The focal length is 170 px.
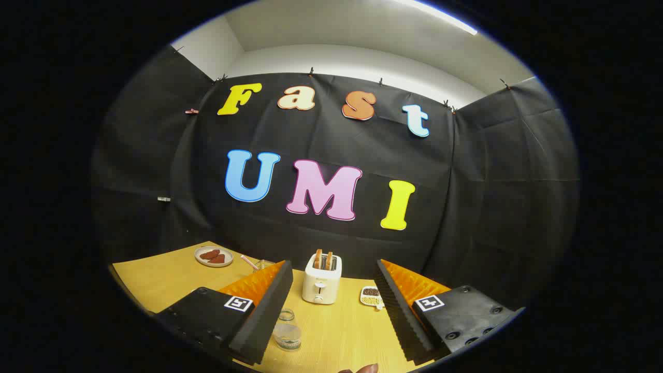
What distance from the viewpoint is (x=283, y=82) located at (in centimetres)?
87.3

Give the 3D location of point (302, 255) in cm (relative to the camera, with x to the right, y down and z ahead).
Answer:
(-17.3, 36.3, 80.6)

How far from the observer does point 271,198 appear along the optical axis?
82.7 centimetres

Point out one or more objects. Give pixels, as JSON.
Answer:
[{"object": "small clear glass jar", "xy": [286, 331]}]

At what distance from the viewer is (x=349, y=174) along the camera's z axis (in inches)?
32.41

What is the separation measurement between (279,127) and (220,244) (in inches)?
34.68

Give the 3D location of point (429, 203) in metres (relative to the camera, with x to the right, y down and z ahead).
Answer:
(0.509, 0.065, 0.824)

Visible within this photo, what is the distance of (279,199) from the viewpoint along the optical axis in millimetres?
826

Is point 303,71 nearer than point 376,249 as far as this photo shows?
No

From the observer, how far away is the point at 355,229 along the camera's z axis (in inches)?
31.99

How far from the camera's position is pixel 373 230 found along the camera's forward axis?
81.3cm

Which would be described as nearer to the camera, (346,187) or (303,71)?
(346,187)

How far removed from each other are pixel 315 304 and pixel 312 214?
483 millimetres

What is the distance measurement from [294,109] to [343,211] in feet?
2.341

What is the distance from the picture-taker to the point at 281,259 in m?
0.808

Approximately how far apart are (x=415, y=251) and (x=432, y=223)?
19.9cm

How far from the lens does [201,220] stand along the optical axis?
0.824 meters
